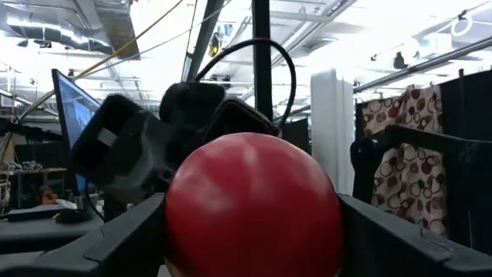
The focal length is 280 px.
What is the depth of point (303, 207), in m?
0.086
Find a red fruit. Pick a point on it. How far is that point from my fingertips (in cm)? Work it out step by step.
Where the fingertips would meet: at (251, 205), depth ≈ 11.0 cm
Red fruit: at (253, 209), depth ≈ 8.4 cm
Forward = object depth − fingertip depth = 8.4 − 11.0 = -2.6 cm
Right of the fingertips ≈ -0.2 cm
Down from the fingertips ≈ -0.3 cm
Distance = √(forward² + right² + down²) = √((-2.6)² + (-0.2)² + (-0.3)²) = 2.6 cm
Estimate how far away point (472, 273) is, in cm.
5.2
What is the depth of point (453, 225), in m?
2.266
